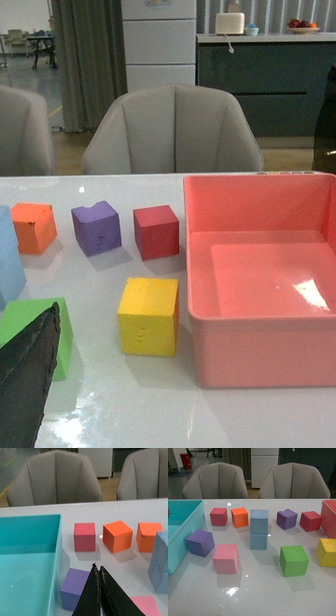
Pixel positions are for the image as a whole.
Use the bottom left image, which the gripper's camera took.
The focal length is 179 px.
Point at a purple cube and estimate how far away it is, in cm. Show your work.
Location: (75, 588)
Edge pixels: (64, 608), (79, 569)
Apparent span = sqrt((79 - 64)^2 + (608 - 569)^2) = 42 px
True span ≈ 8.2 cm
Depth = focal length * true span / apparent span = 179 * 8.2 / 42 = 34.9 cm
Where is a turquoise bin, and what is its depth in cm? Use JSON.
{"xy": [1, 570], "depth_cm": 46.4}
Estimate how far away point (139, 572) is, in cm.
43.5
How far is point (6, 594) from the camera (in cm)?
40.4
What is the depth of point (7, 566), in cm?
47.7
